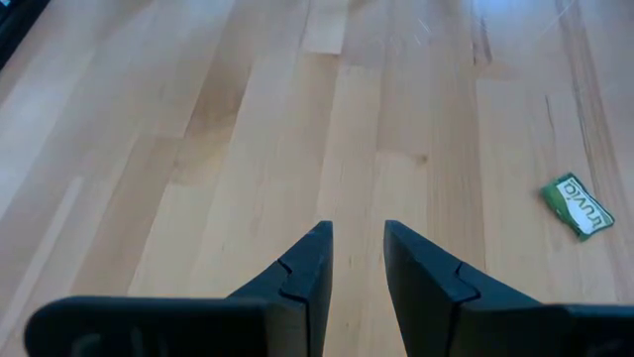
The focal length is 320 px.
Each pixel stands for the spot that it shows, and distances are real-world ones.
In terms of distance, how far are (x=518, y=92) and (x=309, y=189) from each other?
232mm

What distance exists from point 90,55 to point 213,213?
258mm

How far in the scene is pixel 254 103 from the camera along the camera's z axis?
326 mm

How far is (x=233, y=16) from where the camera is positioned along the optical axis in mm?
380

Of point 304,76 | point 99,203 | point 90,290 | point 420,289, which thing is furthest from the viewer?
point 304,76

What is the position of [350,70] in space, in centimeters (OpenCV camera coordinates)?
(3.2, -11.7, 33.9)

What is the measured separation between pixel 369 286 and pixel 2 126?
0.398 m

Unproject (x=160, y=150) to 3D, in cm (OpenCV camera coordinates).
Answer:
(-15.3, -3.0, 30.8)

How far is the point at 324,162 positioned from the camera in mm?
295

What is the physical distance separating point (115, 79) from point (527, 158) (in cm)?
42.5

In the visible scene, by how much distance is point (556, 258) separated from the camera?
0.250m

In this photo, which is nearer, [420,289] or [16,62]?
[420,289]

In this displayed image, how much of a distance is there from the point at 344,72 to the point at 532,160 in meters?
0.198

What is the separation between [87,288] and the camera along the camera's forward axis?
0.257m

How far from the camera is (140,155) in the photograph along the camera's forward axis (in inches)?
12.07

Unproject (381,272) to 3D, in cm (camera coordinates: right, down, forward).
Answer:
(4.9, 7.1, 25.2)

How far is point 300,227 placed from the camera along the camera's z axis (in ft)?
0.886

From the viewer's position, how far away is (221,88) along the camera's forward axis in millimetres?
336

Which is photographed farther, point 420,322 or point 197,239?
point 197,239

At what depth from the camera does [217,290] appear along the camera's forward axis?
25.2cm

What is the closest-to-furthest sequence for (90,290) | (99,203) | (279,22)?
(90,290) < (99,203) < (279,22)

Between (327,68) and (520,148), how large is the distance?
0.203 m

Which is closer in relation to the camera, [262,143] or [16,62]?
[262,143]
